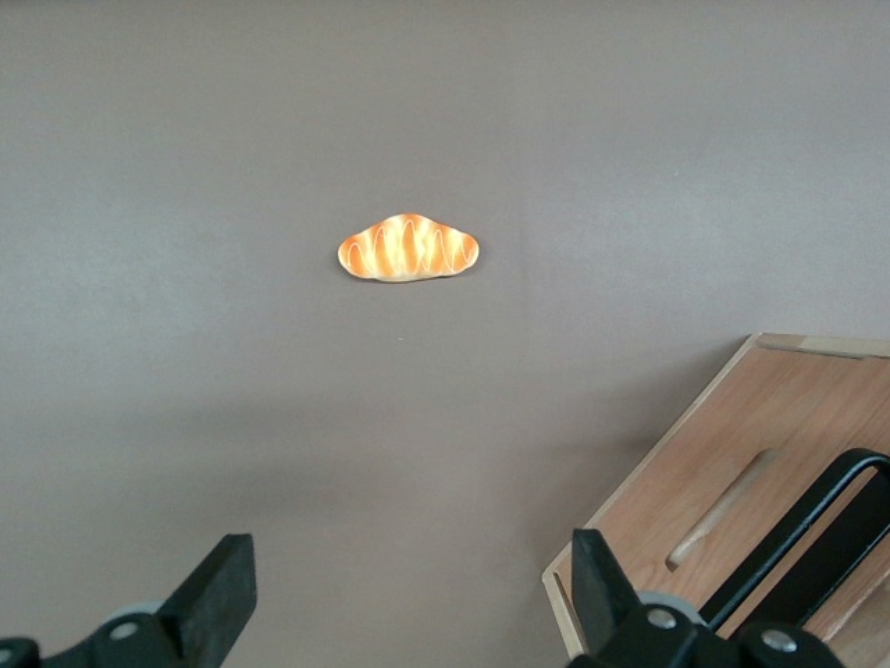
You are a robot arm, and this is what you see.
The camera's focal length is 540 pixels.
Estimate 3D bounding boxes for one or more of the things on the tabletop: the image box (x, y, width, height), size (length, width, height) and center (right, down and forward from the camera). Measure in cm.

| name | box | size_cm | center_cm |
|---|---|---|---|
| orange toy bread | [338, 213, 140, 70] | [13.1, 6.1, 3.3] | [-3.5, -8.2, 52.3] |

